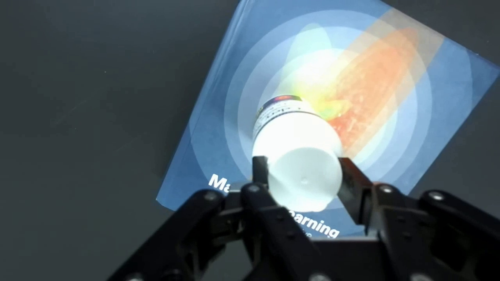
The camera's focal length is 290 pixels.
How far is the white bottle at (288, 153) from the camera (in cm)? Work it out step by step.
True size: about 5.4 cm
Edge pixels: (252, 153), (341, 153)
Size in the image = 341 - 252 = 89 px
Distance from the camera = focal length * true size / size in the image = 290 * 5.4 / 89 = 17.6 cm
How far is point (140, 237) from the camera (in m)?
0.341
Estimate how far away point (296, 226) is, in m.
0.093
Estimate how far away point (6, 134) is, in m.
0.301
